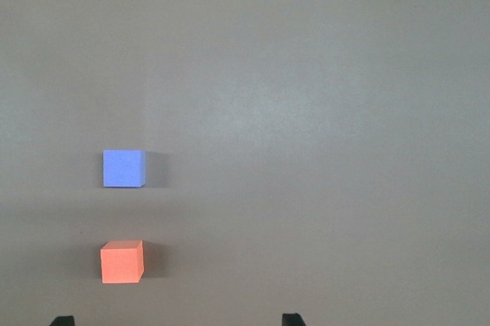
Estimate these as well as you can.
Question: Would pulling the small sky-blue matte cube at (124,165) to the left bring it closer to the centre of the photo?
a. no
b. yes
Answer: a.

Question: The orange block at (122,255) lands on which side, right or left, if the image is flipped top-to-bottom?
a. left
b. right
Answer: a.

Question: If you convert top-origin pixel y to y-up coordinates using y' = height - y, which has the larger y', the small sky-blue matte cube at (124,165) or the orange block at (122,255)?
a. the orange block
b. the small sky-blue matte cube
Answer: b.

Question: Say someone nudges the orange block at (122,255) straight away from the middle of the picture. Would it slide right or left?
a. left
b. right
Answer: a.

